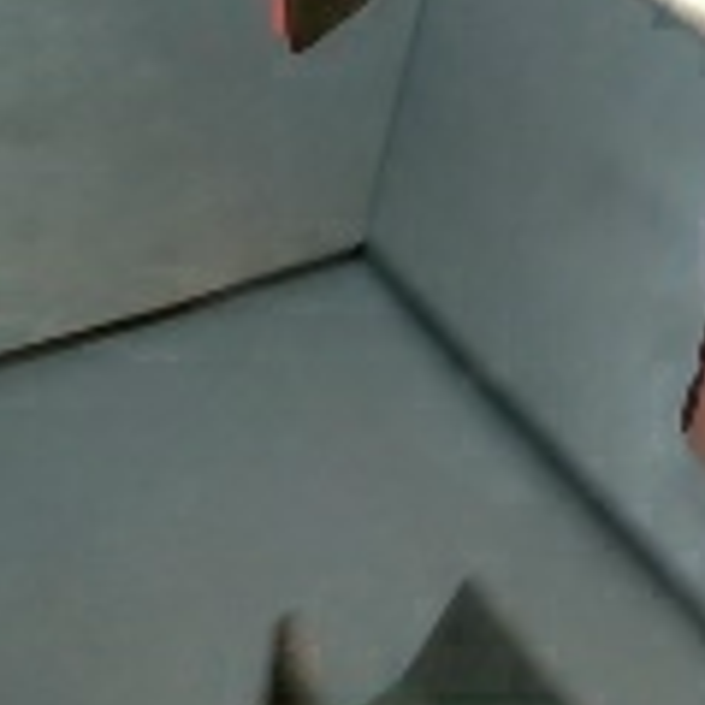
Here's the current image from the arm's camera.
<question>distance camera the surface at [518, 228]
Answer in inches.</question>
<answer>That's 20.9 inches.</answer>
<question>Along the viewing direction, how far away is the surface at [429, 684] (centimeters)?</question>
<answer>That's 36.5 centimeters.</answer>
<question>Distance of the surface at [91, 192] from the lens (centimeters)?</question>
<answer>Estimated at 47.4 centimeters.</answer>
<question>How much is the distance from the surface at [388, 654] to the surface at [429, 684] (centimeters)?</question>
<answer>Looks like 2.6 centimeters.</answer>
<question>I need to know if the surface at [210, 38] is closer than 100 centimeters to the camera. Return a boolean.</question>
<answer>true</answer>
